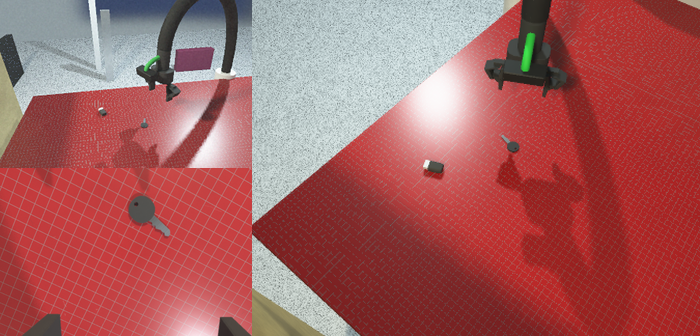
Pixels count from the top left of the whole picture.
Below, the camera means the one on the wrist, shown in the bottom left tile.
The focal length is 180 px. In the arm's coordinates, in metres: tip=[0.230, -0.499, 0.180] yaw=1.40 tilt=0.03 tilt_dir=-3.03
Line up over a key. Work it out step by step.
Key: pixel (146, 213)
Where the gripper would land: (142, 275)
Offset right in the picture ≈ 0.001 m
Offset up in the picture ≈ 0.062 m
Picture right, in the arm's axes = (cos(yaw), sin(yaw)) = (cos(1.40), sin(1.40)) = (0.170, 0.985)
Picture up, in the arm's axes = (-sin(yaw), cos(yaw)) = (-0.985, 0.170)
Move = offset right × picture right + offset up × picture up = 0.001 × (0.170, 0.985) + 0.062 × (-0.985, 0.170) = (-0.061, 0.012) m
Target = tip + move = (0.230, -0.499) + (-0.061, 0.012) = (0.169, -0.487) m
Distance to move = √((-0.061)² + 0.012²) = 0.062 m
Lined up before the move (within 0.02 m)? 0.062 ≥ 0.02, so no
